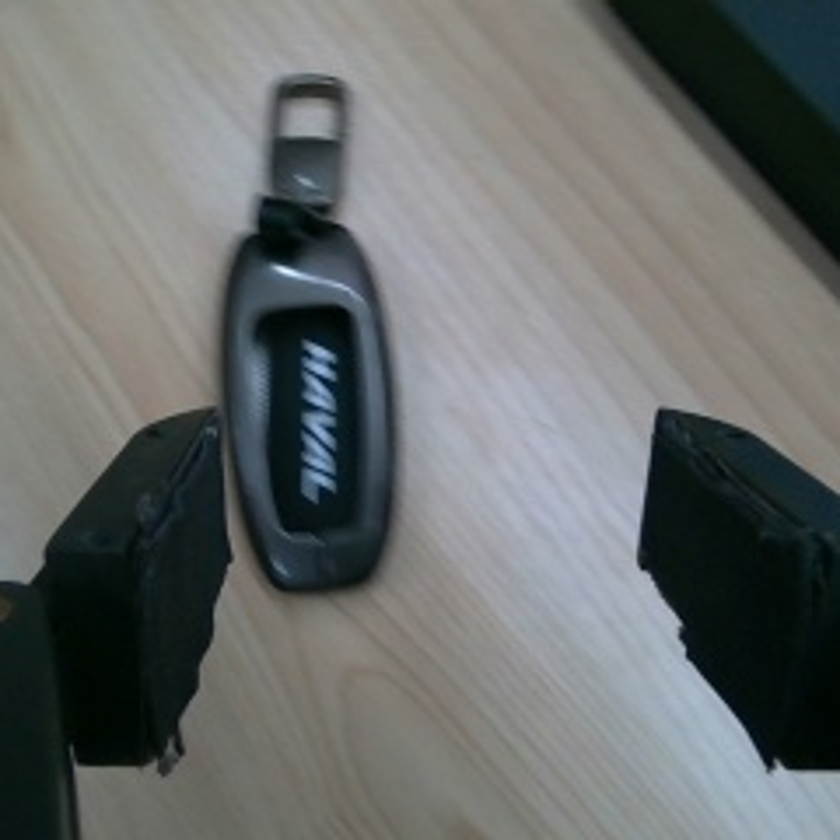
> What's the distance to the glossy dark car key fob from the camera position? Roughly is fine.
Approximately 186 mm.
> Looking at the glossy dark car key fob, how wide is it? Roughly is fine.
Approximately 39 mm.
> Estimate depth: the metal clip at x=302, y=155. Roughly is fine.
Approximately 207 mm.
